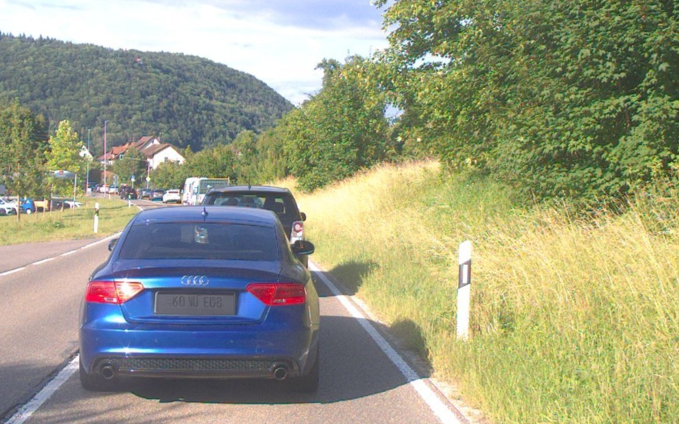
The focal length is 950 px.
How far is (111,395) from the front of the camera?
7.04 meters

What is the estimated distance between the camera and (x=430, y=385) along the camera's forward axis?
775 centimetres

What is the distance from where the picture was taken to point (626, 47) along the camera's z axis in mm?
17152

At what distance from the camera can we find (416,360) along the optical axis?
29.7 feet

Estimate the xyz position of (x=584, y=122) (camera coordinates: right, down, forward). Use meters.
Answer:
(4.55, -1.59, 18.01)

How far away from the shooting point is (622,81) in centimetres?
1769

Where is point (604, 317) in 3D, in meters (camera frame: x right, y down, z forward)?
(2.65, 1.01, 9.73)

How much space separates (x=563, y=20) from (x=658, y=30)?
113 inches

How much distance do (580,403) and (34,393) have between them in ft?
12.8

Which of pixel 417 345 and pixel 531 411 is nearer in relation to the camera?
pixel 531 411

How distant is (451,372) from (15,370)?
3.76 metres

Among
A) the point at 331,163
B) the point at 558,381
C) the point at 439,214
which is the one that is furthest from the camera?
the point at 331,163

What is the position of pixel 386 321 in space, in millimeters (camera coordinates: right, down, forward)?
(571, 1288, 11822)

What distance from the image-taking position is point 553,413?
6279mm

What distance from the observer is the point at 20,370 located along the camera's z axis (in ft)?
26.1

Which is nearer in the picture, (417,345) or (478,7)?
(417,345)

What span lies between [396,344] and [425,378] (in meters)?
1.99

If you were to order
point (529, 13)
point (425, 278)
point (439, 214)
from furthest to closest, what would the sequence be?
point (439, 214)
point (529, 13)
point (425, 278)

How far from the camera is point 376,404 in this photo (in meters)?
7.02

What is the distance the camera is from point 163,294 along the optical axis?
631 cm

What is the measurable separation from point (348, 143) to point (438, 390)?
49.4 metres

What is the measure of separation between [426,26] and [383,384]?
65.3 feet

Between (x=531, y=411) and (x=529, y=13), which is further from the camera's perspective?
(x=529, y=13)
